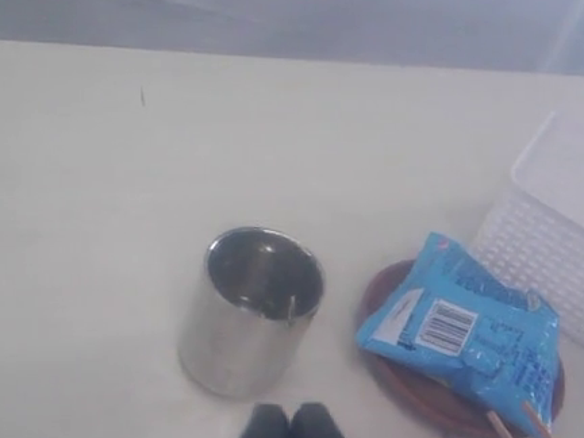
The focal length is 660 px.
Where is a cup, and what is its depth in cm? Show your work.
Position in the image: (260, 291)
Edge pixels: (226, 395), (277, 231)
Size in pixels = √((277 − 226)² + (395 − 231)²) = 172 px
Real size ≈ 9.8 cm
Depth = focal length × real size / size in pixels = 660 × 9.8 / 172 = 37.6 cm
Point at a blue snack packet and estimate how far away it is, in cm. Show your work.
Position in the image: (452, 323)
Edge pixels: (398, 289), (557, 372)
Size in pixels = √((557 − 398)² + (372 − 289)²) = 179 px
Real size ≈ 11.2 cm
Depth = focal length × real size / size in pixels = 660 × 11.2 / 179 = 41.3 cm
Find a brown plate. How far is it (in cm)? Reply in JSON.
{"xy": [434, 402], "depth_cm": 41.9}
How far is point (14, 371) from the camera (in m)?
0.372
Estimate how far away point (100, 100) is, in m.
0.572
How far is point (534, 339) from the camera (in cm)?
41.3
